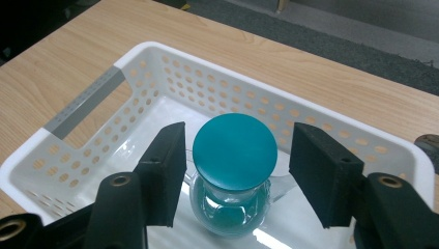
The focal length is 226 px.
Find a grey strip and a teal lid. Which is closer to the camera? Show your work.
Grey strip: pixel (83, 105), depth ≈ 19.4 cm
Teal lid: pixel (235, 153), depth ≈ 8.9 cm
Compare the depths: 8.9 < 19.4
Closer to the camera: teal lid
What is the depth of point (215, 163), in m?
0.09
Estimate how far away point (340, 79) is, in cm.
29.4
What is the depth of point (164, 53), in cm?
22.7
